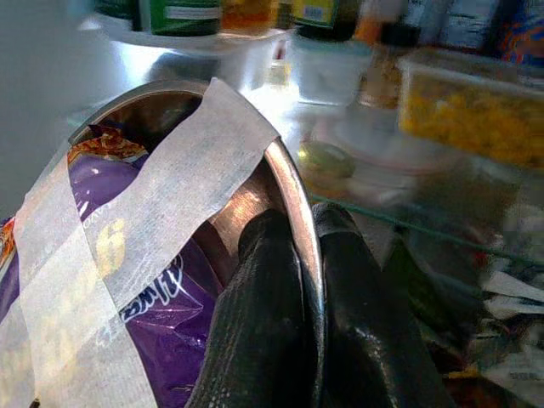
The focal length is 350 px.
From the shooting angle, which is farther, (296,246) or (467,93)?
(467,93)

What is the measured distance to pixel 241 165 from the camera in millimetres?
92

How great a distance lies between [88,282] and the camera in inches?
4.25

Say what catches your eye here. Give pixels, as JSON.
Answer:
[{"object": "glass shelf", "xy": [399, 217]}]

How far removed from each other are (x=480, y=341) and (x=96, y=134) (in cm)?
32.7

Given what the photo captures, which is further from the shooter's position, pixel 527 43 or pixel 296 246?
pixel 527 43

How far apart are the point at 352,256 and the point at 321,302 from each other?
0.01 m

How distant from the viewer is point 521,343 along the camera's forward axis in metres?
0.26

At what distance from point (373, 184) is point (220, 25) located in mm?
218

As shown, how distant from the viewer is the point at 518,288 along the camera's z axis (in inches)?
10.57

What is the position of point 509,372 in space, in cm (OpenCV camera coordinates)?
(19.0, 13.6, 26.9)

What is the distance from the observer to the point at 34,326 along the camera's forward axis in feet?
0.38

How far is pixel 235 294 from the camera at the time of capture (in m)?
0.06

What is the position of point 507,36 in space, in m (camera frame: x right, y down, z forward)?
(0.224, -0.154, 0.318)

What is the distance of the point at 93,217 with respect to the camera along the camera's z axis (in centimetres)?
11.7

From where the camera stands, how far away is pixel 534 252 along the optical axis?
0.948 feet

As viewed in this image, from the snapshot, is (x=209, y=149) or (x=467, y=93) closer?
(x=209, y=149)

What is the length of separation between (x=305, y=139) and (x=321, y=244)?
292 mm
